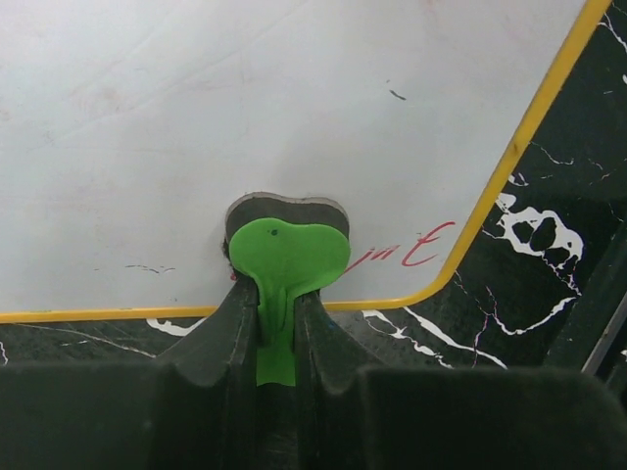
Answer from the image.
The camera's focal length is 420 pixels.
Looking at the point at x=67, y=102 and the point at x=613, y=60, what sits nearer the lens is the point at x=67, y=102.
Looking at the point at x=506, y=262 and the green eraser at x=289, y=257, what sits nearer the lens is the green eraser at x=289, y=257.
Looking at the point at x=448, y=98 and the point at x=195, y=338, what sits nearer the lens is the point at x=195, y=338.
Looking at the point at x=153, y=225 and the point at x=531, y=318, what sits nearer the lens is the point at x=153, y=225.
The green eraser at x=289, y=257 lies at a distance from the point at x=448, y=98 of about six centimetres.
